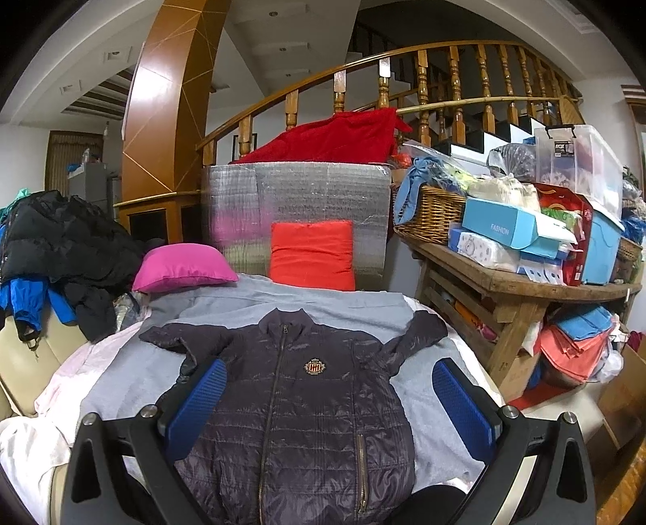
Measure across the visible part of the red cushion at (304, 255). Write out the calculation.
Physical size ≈ 39.8 cm
Edges: (271, 255), (352, 255)
Size in the image = 352 - 271 = 81 px
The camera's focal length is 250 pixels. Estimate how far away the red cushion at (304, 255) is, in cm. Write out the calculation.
Depth = focal length · physical size / size in the image = 250 · 39.8 / 81 = 122.8 cm
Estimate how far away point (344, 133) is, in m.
1.111
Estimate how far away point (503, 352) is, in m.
0.660
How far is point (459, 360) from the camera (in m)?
0.607
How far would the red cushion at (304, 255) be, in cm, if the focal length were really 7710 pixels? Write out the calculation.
Depth = focal length · physical size / size in the image = 7710 · 39.8 / 81 = 3788.4 cm
